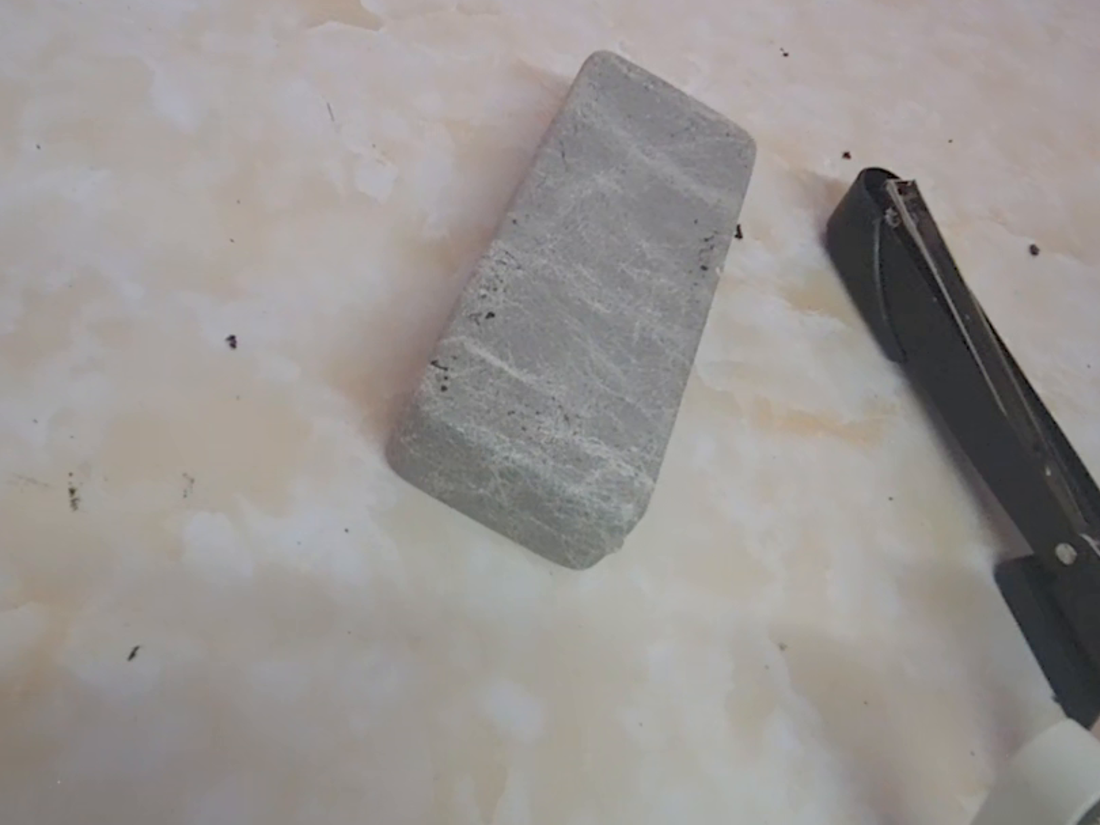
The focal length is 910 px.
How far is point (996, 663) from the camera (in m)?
0.279
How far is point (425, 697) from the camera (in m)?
0.223
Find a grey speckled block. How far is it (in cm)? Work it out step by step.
Position in the image: (571, 316)
Endpoints: (483, 256), (692, 363)
Apparent size = √((692 − 483)² + (363 − 256)²) = 235 px
Physical size ≈ 6.4 cm
Distance from the camera = focal length × physical size ÷ apparent size = 910 × 6.4 ÷ 235 = 24.8 cm
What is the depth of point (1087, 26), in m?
0.506
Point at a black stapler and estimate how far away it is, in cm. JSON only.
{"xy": [1046, 547], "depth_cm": 28.5}
